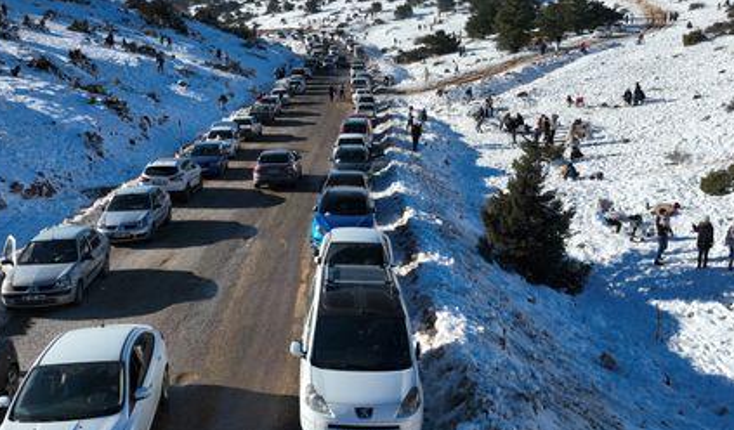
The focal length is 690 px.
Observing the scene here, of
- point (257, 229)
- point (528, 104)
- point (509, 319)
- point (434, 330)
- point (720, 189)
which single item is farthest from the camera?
point (528, 104)

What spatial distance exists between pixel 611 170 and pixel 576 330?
47.8ft

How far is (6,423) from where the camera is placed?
330 inches

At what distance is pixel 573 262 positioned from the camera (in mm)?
20528

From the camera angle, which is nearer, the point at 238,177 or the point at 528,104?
the point at 238,177

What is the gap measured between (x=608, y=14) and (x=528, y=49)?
952cm

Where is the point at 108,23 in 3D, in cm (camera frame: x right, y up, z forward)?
(-2115, 1570, 5614)

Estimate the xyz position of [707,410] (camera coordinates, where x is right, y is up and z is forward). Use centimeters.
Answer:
(706, -404, 1458)

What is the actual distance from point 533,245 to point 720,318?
197 inches

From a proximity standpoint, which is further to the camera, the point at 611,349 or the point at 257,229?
the point at 257,229

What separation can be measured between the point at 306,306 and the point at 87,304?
190 inches

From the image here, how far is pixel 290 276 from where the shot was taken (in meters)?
16.8

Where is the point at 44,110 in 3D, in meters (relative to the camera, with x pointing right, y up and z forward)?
(-14.15, 4.61, 30.25)

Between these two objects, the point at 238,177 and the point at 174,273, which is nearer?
the point at 174,273

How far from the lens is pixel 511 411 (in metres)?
10.2

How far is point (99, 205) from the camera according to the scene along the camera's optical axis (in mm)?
23550

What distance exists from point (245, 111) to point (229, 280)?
89.7 feet

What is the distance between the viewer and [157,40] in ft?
182

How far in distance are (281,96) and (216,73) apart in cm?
589

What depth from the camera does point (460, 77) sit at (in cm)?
5850

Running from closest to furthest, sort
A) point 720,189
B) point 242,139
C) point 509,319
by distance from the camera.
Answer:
point 509,319 < point 720,189 < point 242,139

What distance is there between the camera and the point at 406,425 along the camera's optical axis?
8844 mm

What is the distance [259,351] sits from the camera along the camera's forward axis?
12717 millimetres
